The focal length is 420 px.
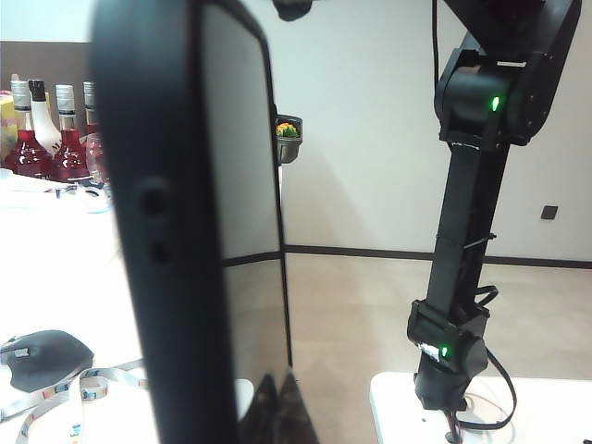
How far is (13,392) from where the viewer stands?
1.571 ft

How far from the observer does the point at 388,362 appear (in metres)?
1.656

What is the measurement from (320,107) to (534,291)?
4.820 feet

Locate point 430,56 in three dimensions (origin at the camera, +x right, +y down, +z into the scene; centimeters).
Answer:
(60.8, -79.9, 202.6)

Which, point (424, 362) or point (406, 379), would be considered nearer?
point (424, 362)

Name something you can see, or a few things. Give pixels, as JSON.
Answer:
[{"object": "black phone", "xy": [158, 232]}]

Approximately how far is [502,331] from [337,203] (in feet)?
3.337

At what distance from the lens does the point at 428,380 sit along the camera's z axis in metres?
0.500

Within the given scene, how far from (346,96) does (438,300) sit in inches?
70.61

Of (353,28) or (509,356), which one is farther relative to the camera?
(353,28)

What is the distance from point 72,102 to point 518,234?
227.2cm

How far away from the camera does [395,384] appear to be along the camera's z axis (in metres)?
0.548

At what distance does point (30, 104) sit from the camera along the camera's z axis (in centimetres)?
86.8

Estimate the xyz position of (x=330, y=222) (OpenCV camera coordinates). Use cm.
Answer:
(15.1, -0.3, 236.5)

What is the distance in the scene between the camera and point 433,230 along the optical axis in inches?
93.89

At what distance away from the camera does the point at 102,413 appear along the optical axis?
1.530ft

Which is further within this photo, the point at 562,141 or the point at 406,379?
the point at 562,141

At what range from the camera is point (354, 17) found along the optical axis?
77.08 inches
